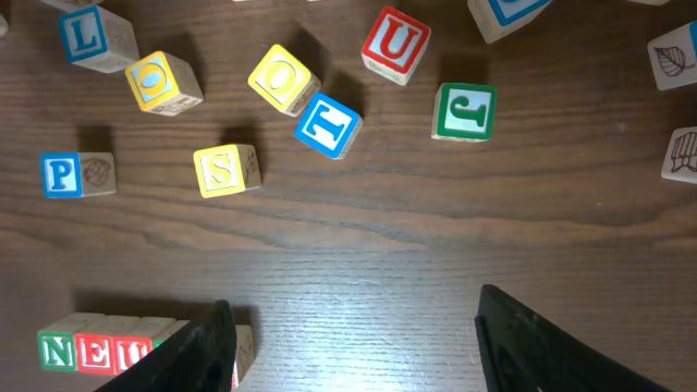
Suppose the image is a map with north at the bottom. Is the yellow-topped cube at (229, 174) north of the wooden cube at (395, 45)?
yes
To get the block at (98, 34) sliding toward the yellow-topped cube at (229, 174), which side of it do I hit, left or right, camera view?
left
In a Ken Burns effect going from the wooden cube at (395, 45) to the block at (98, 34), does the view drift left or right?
left
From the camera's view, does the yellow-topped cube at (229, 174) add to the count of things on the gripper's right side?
no
